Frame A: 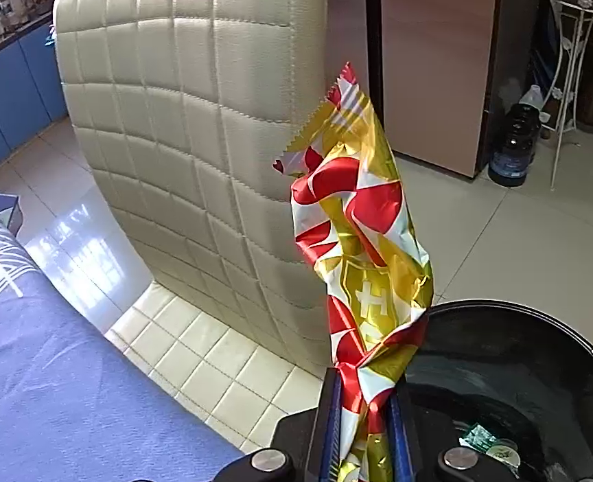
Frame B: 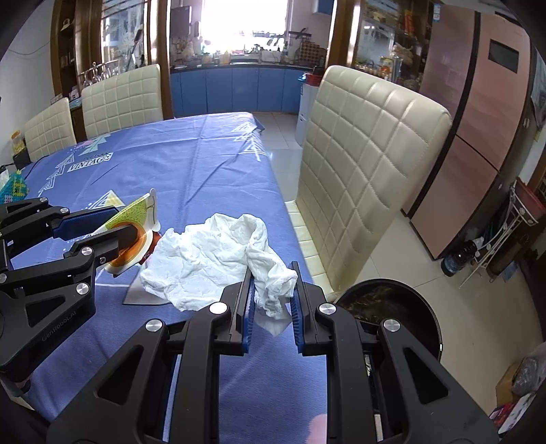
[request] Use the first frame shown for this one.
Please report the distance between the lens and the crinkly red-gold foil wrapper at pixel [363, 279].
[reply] Looking through the camera, the crinkly red-gold foil wrapper at pixel [363, 279] is about 0.109 metres away.
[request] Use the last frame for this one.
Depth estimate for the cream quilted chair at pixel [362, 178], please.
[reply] The distance between the lens and the cream quilted chair at pixel [362, 178] is 0.376 metres.
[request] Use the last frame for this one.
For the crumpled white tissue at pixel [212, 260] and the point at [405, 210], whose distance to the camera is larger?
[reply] Comparing how far the crumpled white tissue at pixel [212, 260] and the point at [405, 210] are from the camera, the farther is the point at [405, 210].
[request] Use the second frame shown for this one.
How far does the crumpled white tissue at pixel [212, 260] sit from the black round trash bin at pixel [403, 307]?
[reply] Going straight from the black round trash bin at pixel [403, 307] to the crumpled white tissue at pixel [212, 260] covers 0.352 metres.
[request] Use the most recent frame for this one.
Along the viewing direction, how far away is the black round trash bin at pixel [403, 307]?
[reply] From the lens, the black round trash bin at pixel [403, 307] is about 0.302 metres away.
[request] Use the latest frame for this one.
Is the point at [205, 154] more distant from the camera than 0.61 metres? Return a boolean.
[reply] False
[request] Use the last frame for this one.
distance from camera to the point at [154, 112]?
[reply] The depth of the point at [154, 112] is 0.659 metres.
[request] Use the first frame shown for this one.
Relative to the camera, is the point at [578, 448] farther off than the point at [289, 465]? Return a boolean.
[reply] True
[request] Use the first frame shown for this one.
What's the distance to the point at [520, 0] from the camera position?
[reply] The point at [520, 0] sits 1.098 metres from the camera.
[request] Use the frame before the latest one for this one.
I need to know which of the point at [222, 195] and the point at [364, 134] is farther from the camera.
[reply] Between the point at [222, 195] and the point at [364, 134], the object deeper in the scene is the point at [222, 195].
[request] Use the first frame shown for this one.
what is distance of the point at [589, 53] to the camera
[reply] The point at [589, 53] appears at a camera distance of 1.349 metres.
